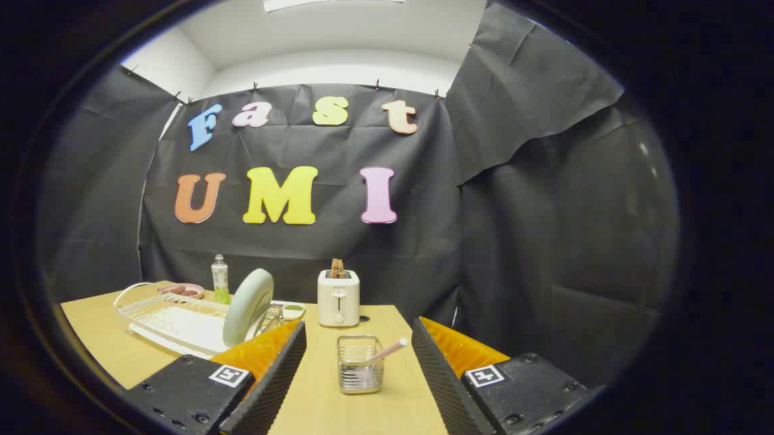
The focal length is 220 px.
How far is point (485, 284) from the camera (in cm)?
72.8
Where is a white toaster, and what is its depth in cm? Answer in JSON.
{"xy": [337, 288], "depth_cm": 56.0}
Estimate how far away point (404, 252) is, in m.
0.94
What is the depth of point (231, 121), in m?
0.83
